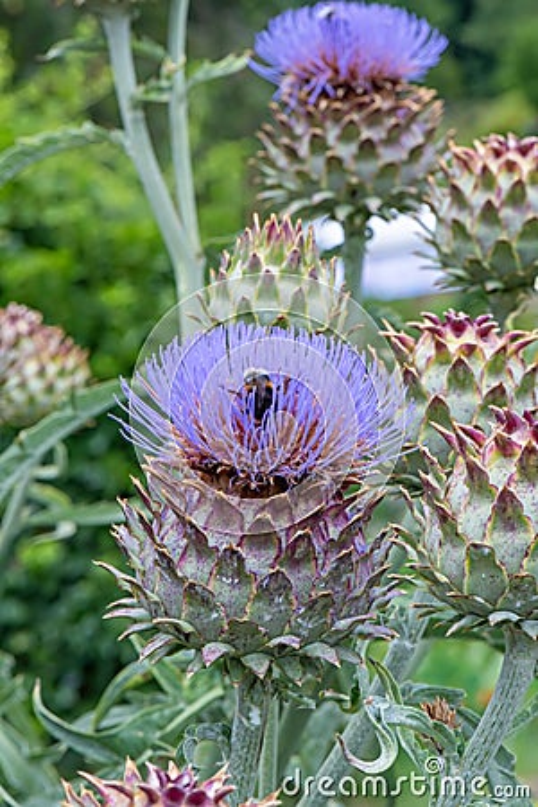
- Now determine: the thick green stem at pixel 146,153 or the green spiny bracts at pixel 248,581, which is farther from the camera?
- The thick green stem
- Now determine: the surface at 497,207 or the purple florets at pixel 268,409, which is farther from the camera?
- The surface at 497,207
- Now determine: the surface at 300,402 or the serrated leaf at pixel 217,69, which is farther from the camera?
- The serrated leaf at pixel 217,69
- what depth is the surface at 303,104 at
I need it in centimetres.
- 75.2 cm
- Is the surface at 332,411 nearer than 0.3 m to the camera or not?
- No
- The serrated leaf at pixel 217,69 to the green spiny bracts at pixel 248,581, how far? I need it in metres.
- 0.327 m
